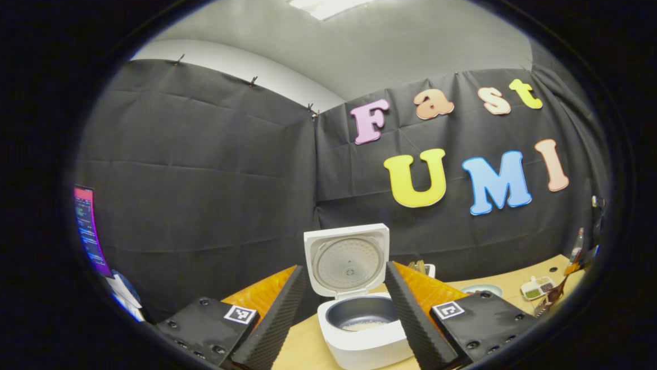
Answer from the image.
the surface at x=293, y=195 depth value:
44.1 inches
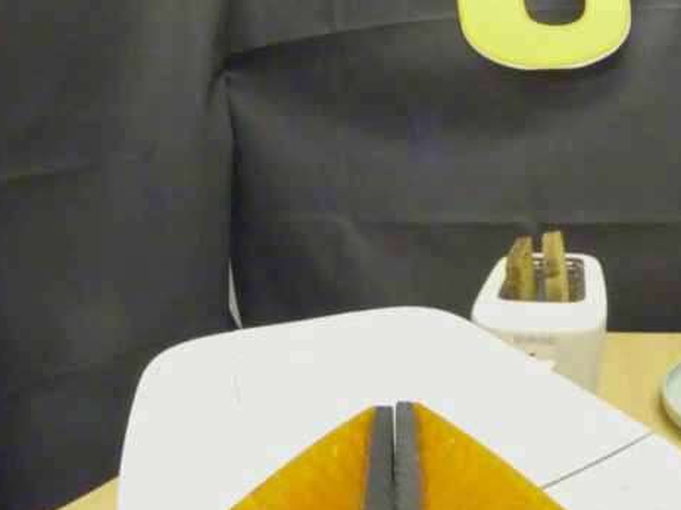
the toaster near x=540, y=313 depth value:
16.2 inches
